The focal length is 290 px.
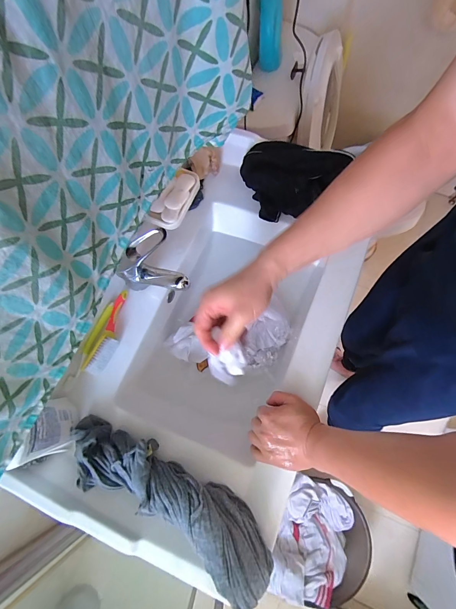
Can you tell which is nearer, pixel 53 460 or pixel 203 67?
pixel 203 67

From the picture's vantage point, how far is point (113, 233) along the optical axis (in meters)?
0.316

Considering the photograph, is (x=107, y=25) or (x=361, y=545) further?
(x=361, y=545)

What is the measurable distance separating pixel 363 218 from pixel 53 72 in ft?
1.114

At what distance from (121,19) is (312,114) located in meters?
0.805

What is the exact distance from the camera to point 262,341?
2.077 ft

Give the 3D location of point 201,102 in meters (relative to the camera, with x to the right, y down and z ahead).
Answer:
(-0.030, -0.226, 0.330)

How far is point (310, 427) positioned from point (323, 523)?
897 millimetres

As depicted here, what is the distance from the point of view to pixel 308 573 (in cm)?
97.8

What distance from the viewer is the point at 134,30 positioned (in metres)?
0.229

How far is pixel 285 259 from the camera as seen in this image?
373 millimetres

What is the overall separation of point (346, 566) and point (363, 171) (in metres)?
1.294

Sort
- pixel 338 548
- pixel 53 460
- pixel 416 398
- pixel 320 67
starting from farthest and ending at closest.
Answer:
pixel 338 548
pixel 320 67
pixel 416 398
pixel 53 460

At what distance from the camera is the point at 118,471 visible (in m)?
0.464

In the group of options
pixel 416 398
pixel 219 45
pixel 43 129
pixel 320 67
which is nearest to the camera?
pixel 43 129

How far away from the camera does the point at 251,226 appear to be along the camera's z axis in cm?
67.4

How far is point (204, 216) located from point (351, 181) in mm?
393

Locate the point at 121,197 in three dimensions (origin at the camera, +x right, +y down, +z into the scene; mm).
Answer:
(-110, -110, 302)

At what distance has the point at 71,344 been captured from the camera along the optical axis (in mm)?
311

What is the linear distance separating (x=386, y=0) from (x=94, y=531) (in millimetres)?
1870

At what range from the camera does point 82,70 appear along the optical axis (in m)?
0.207

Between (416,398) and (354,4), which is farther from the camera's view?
(354,4)

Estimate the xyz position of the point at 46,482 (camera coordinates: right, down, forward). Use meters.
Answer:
(-0.290, 0.285, 0.472)
